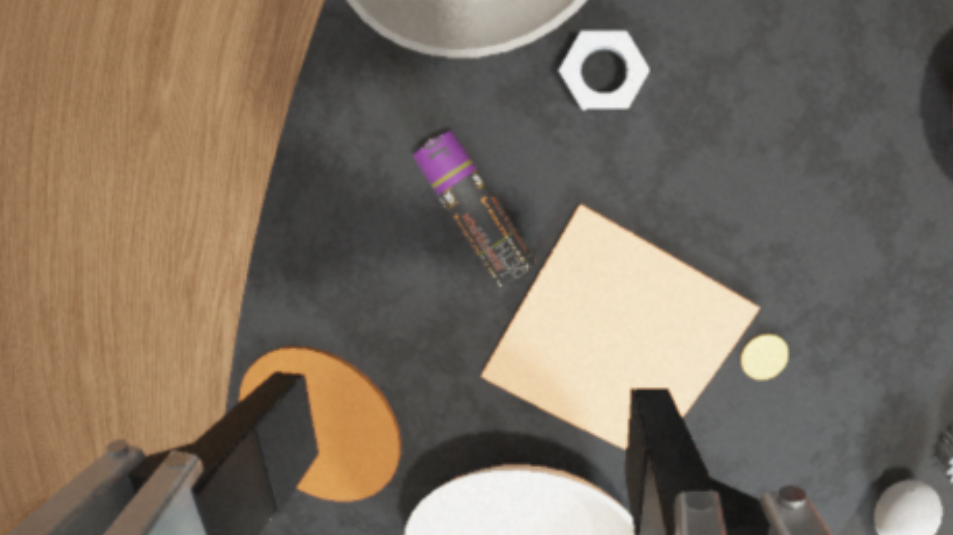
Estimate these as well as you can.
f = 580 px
Side offset from my fingertips to the coin near [763, 355]?
Right by 4.8 inches
How far are the pincers' tips from the nut near [624, 50]?
Approximately 6.6 inches
Camera view: the tile near [614, 328] left or right of the gripper?
Right
Along the direction of approach, how far does point [722, 413] lie ahead of the tips?
Approximately 5.8 inches
Should the hand be moved left or right to match up with the coaster near [340, 419]?
Left
The gripper needs to line up with point [788, 131]; what side-to-side move does that take?
Right by 4.9 inches
What's the left-right separation from the fingertips to point [730, 411]?
Right by 4.3 inches
